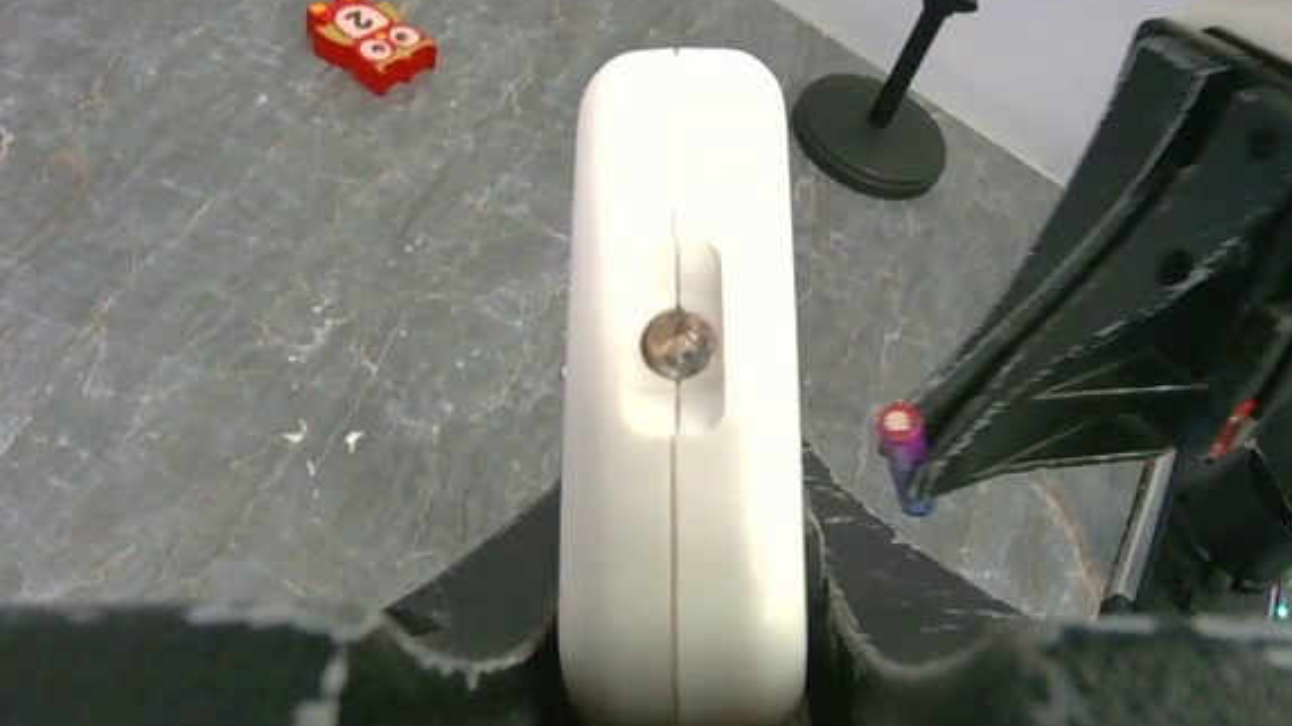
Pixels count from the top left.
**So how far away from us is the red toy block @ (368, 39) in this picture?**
Approximately 58.1 cm

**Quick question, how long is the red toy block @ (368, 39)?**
Approximately 7.5 cm

